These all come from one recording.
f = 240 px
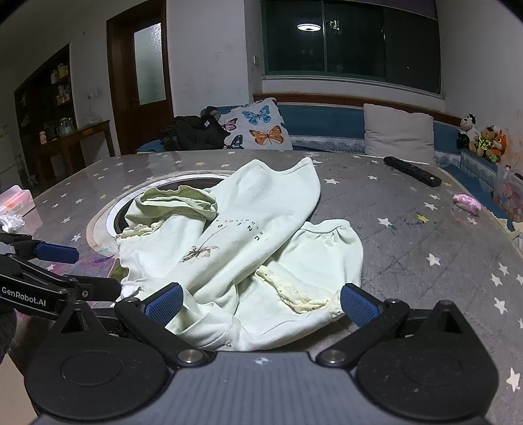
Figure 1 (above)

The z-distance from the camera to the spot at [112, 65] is 193 centimeters.
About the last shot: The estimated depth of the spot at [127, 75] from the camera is 218 centimeters.
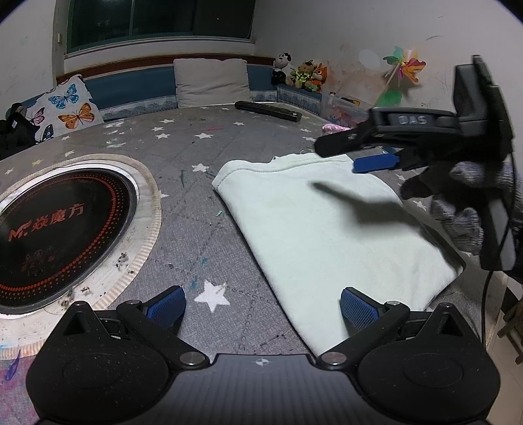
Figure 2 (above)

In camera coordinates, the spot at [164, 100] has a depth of 155 centimeters.
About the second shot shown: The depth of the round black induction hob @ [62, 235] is 18 centimeters.
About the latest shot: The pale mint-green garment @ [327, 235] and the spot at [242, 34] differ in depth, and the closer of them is the pale mint-green garment @ [327, 235].
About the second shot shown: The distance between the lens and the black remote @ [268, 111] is 53 centimeters.
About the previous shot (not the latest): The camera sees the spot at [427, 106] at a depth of 197 centimeters.
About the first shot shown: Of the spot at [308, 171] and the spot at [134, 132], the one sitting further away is the spot at [134, 132].
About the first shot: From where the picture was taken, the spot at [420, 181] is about 46 centimeters away.
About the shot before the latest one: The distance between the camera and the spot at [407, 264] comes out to 24 centimeters.
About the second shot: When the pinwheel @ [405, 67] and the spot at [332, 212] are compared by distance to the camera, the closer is the spot at [332, 212].
